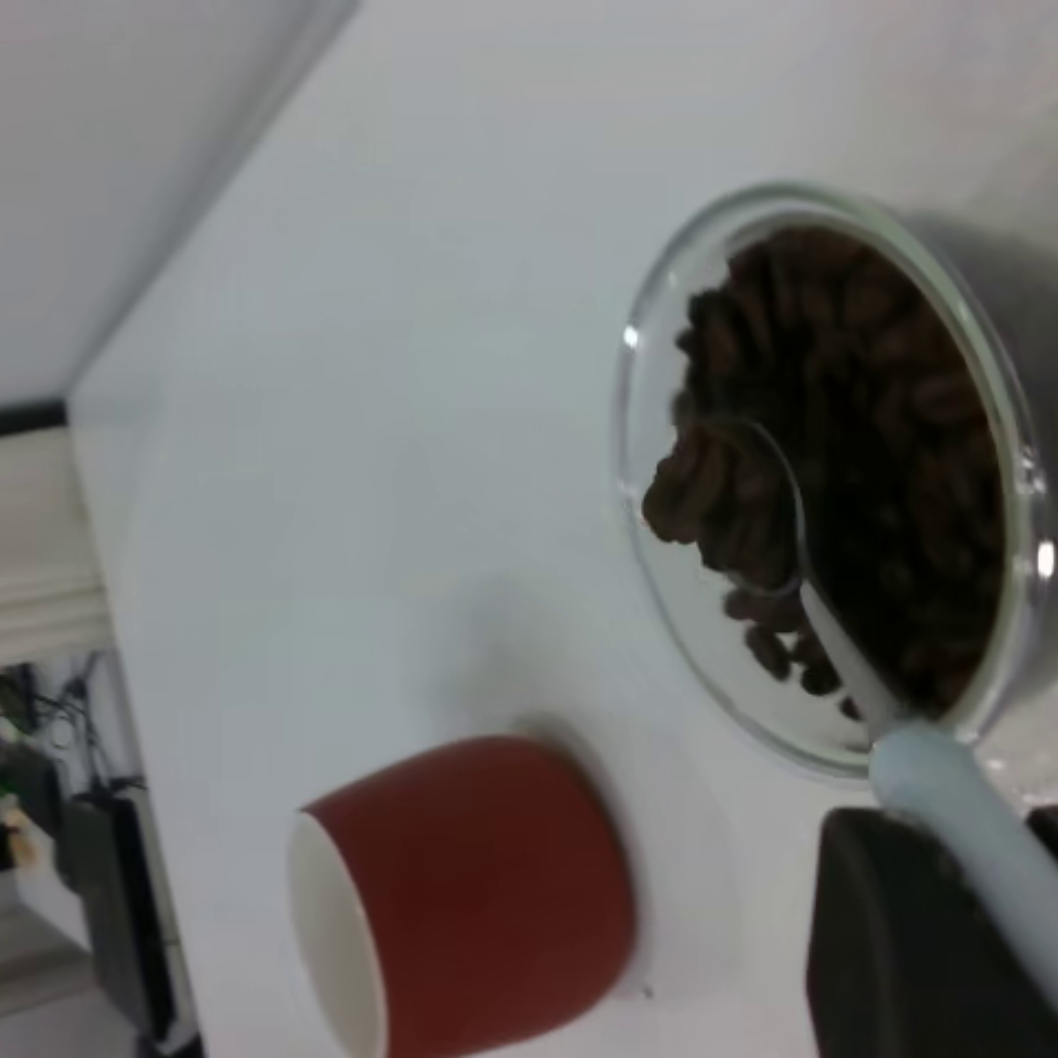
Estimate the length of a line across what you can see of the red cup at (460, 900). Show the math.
True span ~ 10.9 cm
Edge pixels: (303, 953), (619, 848)
Span in pixels = sqrt((619 - 303)**2 + (953 - 848)**2) = 333 px
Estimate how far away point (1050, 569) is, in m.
0.178
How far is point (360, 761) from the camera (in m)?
0.601
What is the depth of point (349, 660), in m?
0.590
